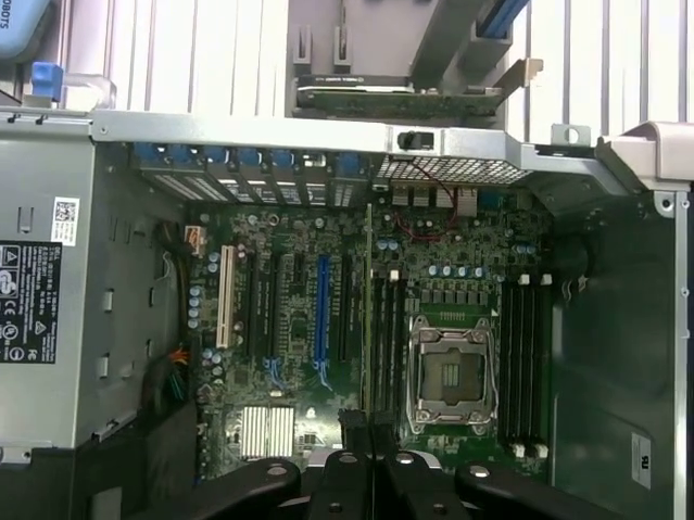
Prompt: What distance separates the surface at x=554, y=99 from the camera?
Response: About 41.7cm

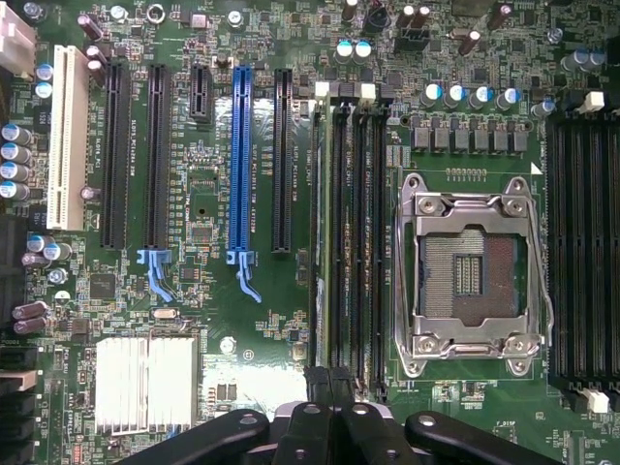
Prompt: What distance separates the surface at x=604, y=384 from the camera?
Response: About 18.9cm

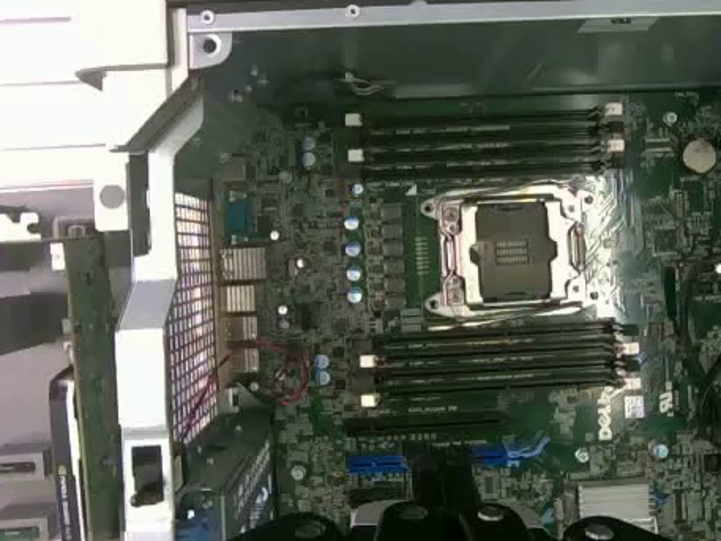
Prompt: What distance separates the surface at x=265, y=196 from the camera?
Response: About 36.2cm

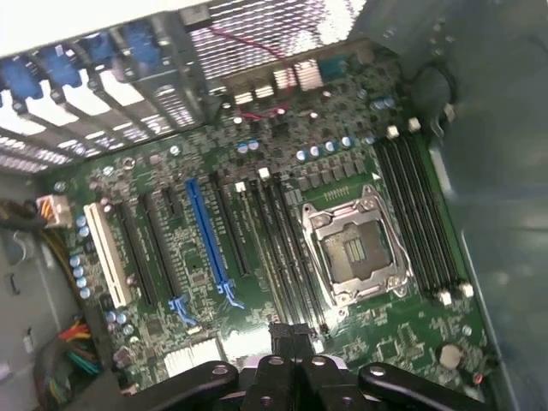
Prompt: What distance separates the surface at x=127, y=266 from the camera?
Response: About 28.3cm

